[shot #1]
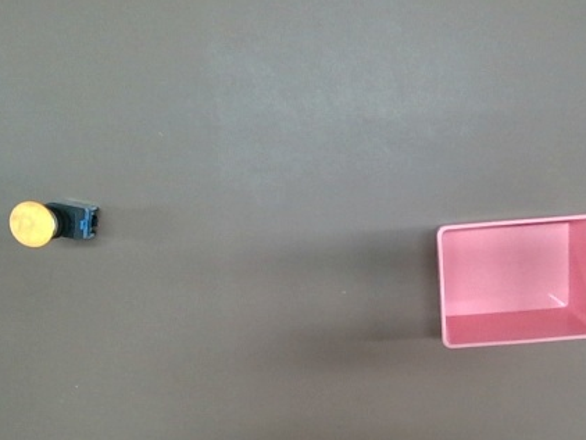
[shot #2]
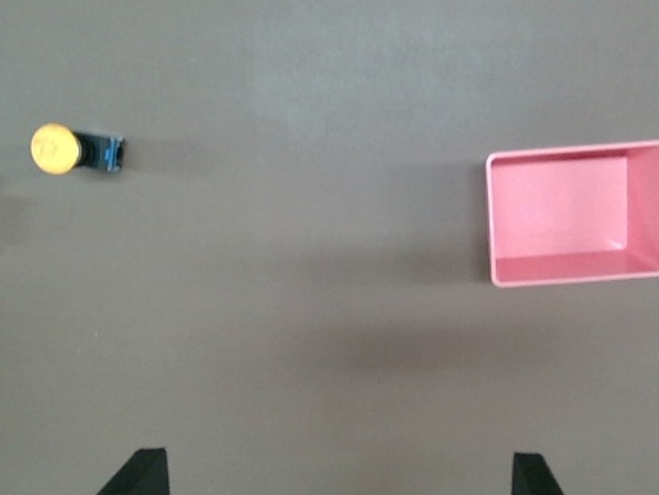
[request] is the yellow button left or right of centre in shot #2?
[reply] Left.
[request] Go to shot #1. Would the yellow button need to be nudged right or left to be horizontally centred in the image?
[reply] Right.
